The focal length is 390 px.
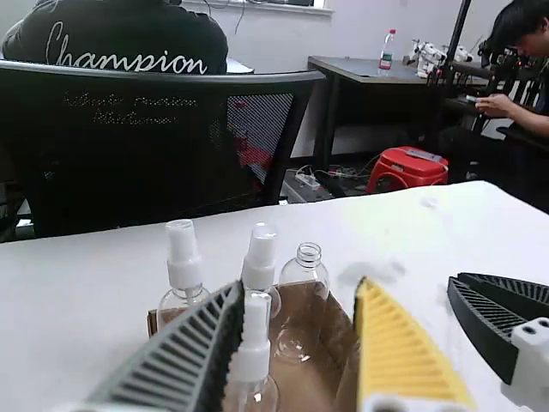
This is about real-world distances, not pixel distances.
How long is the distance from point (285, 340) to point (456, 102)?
1917 mm

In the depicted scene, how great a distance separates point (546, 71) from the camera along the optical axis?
1576mm

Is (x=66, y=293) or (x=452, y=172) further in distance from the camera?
(x=452, y=172)

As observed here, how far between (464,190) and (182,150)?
50.6 cm

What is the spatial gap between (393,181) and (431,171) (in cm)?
18.0

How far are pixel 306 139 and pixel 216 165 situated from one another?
1.998 m

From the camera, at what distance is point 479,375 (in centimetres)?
36.2

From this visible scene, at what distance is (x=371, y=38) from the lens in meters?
2.453

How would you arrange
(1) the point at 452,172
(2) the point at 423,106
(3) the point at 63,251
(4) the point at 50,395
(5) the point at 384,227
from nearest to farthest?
(4) the point at 50,395 → (3) the point at 63,251 → (5) the point at 384,227 → (1) the point at 452,172 → (2) the point at 423,106

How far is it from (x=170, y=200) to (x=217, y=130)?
0.158 m

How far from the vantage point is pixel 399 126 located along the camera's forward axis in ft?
8.832

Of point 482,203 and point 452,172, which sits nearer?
point 482,203

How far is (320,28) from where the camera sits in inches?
91.02

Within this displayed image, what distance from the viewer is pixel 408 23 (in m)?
2.490

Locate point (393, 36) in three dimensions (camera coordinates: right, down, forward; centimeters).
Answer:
(62.9, -90.6, 207.0)

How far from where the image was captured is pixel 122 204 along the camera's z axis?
2.162 ft

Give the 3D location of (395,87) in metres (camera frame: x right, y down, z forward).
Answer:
(0.727, -0.725, 2.354)

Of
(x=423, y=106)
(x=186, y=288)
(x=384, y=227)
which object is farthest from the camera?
(x=423, y=106)

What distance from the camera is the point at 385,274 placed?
0.478 m

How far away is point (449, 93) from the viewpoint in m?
2.024

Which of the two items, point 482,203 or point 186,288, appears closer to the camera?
point 186,288

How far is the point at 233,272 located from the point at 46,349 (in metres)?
0.198

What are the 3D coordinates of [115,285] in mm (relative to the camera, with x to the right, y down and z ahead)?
(-172, 85, 418)
